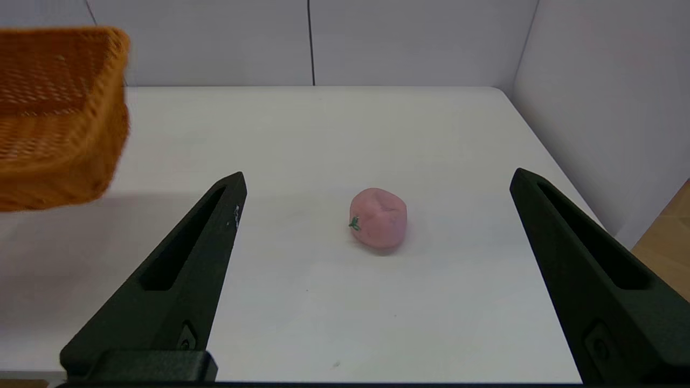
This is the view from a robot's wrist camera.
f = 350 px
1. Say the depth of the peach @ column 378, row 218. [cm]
about 30.7 centimeters
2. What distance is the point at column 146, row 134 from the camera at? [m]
about 0.528 meters
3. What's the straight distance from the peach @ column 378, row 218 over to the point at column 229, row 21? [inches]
about 19.1 inches
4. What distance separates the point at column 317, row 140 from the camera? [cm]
about 50.0 centimeters
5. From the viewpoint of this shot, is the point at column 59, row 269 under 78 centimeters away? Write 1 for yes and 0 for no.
1
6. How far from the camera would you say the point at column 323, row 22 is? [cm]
about 59.1 centimeters
